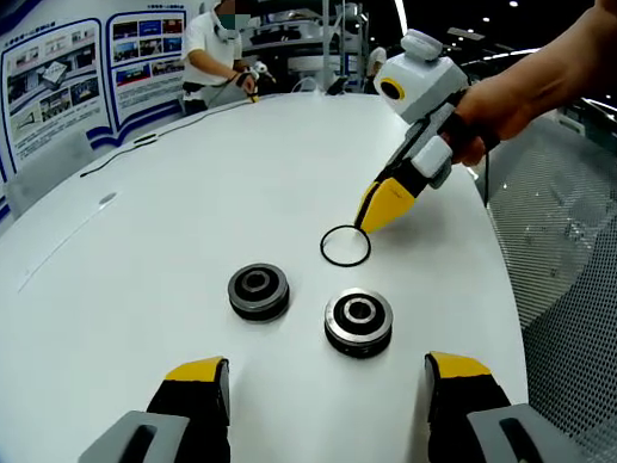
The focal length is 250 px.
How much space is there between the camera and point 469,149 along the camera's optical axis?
0.642 ft

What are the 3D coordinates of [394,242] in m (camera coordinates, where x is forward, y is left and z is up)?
(0.224, -0.079, -0.010)

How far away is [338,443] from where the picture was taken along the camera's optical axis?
9.6cm

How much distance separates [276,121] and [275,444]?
0.755 m

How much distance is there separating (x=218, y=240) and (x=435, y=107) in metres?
0.239

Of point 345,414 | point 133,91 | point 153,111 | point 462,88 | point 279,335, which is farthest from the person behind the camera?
point 153,111

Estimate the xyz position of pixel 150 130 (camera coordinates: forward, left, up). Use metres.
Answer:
(1.942, 1.513, 0.971)

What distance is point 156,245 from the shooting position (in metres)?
0.240

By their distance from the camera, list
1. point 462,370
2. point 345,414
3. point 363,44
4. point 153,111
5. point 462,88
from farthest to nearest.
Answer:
point 363,44 → point 153,111 → point 462,88 → point 345,414 → point 462,370

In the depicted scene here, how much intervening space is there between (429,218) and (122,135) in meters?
2.437

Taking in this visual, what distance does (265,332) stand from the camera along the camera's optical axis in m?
0.157

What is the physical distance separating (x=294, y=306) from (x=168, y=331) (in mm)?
97

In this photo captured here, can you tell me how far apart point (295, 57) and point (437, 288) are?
315.1 centimetres

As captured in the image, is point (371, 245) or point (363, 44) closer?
point (371, 245)

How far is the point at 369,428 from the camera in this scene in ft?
0.330

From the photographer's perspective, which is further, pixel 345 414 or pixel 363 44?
pixel 363 44

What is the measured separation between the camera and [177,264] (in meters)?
0.214

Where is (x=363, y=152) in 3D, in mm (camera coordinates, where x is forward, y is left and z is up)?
(431, -97, 143)

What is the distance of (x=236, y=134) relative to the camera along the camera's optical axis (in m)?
0.604

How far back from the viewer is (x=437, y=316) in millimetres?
155

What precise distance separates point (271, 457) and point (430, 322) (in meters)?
0.133

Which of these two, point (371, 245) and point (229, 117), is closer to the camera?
point (371, 245)

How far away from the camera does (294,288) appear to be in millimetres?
188
